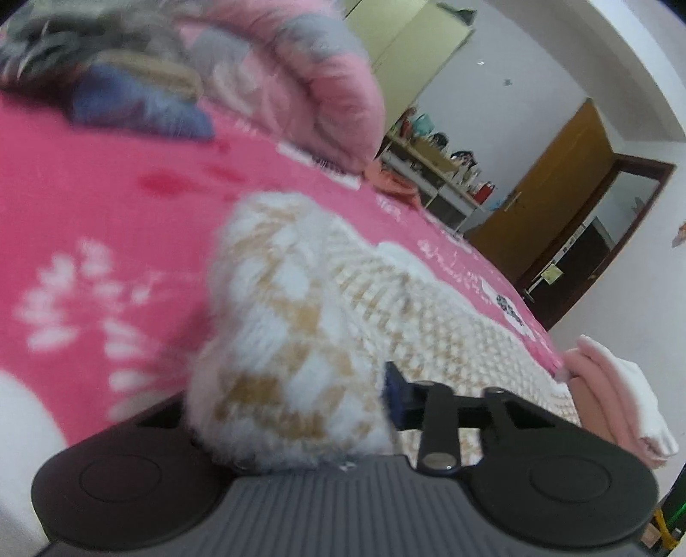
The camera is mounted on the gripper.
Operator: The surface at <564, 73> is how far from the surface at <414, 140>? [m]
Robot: 1.56
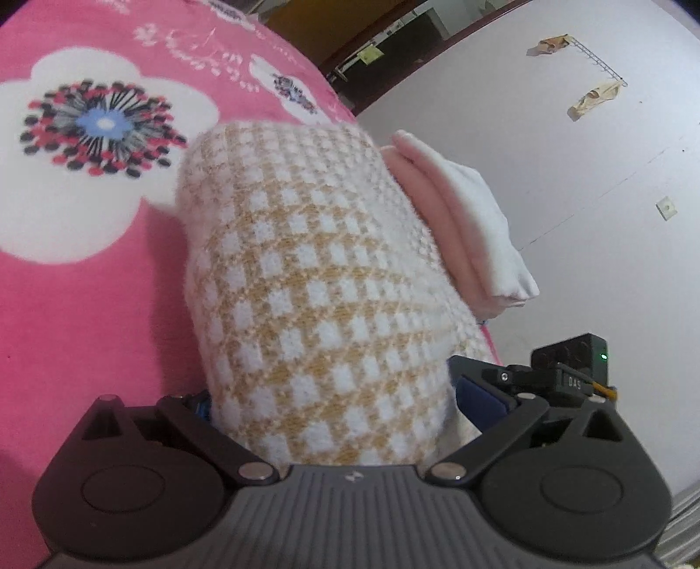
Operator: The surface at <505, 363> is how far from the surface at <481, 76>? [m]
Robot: 1.47
